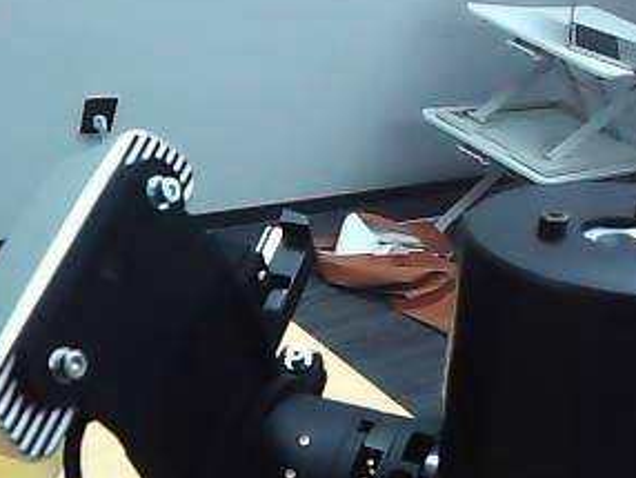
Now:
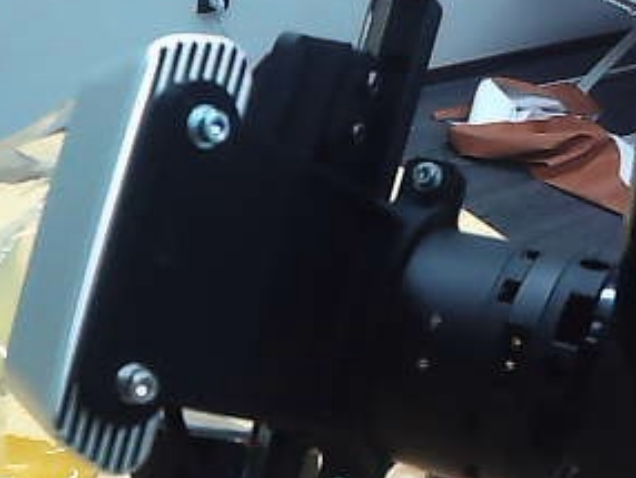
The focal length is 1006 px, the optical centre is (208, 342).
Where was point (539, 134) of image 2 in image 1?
[398, 268]
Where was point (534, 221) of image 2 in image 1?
[392, 348]
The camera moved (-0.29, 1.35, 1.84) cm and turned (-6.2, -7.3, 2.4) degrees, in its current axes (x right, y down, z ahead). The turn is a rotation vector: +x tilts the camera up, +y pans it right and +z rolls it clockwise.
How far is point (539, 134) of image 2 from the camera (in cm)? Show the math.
Same point in image 1: (398, 268)
Lens distortion: small
Corrected for the turn = (398, 268) rotated by (6.2, 7.3, -2.4) degrees = (533, 142)
Shift in y = 142 - 134 = 8 px, too small to triangulate
Depth by eye ≈ 270.3 cm
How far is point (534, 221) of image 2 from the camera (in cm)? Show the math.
Same point in image 1: (392, 348)
Lens distortion: small
Corrected for the turn = (392, 348) rotated by (6.2, 7.3, -2.4) degrees = (528, 226)
Shift in x = 528 - 534 = -6 px, too small to triangulate
Depth by eye ≈ 250.9 cm
